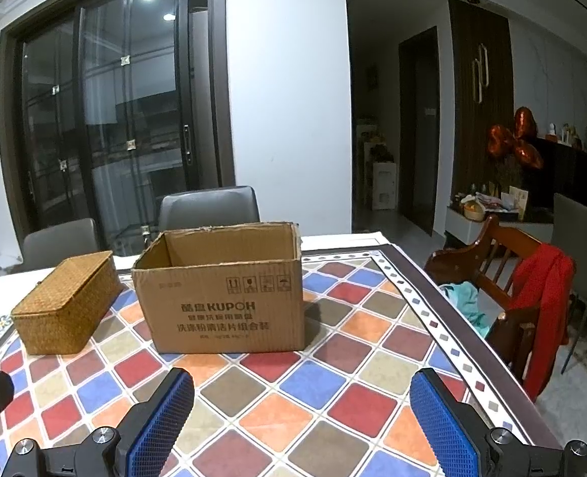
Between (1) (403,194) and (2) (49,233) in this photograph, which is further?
(1) (403,194)

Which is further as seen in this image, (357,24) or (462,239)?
(357,24)

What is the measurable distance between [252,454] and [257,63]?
155.6 cm

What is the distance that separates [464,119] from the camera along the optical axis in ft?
7.253

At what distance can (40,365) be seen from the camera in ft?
1.290

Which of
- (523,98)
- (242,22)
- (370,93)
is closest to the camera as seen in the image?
(242,22)

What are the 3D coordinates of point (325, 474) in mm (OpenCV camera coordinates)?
(31, 236, 249)

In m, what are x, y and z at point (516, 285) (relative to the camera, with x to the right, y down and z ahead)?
(0.575, 0.101, 0.648)

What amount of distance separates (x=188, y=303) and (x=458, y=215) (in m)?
2.427

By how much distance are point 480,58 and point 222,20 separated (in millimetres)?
2055

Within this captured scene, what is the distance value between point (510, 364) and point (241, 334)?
64.5 cm

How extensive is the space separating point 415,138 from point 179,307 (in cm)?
343.4

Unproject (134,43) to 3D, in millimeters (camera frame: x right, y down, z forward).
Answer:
(-880, -1129, 1331)

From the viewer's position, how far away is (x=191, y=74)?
1.448m

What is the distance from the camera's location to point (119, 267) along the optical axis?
787 mm

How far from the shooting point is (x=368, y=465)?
0.254 meters

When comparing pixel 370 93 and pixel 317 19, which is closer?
pixel 317 19

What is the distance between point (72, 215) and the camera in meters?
1.670

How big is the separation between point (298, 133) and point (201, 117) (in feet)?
1.711

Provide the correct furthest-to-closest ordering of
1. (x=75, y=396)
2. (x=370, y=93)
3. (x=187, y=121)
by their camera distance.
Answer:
(x=370, y=93) > (x=187, y=121) > (x=75, y=396)

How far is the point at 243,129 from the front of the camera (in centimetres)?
147.9

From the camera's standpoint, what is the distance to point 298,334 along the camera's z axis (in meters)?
0.425

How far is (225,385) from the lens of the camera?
377 mm
